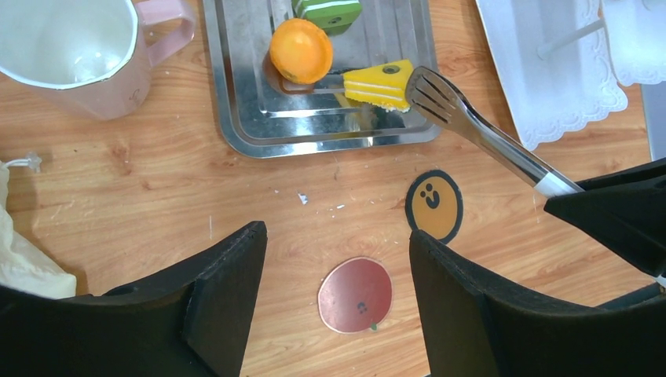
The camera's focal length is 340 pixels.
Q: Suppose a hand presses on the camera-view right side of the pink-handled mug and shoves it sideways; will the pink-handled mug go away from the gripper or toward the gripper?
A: away from the gripper
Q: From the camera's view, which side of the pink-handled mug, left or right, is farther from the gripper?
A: left
